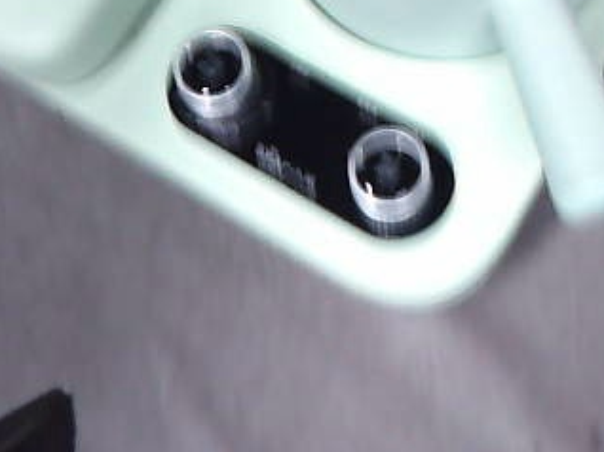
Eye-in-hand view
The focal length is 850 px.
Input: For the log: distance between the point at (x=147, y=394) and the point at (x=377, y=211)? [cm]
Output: Estimated: 14.9 cm.
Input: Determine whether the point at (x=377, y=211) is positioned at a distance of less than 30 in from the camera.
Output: Yes.
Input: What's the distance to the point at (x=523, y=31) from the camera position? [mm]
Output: Roughly 296 mm.
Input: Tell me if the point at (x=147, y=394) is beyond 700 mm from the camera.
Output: No.
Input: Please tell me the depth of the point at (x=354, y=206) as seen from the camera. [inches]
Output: I'd estimate 13.8 in.
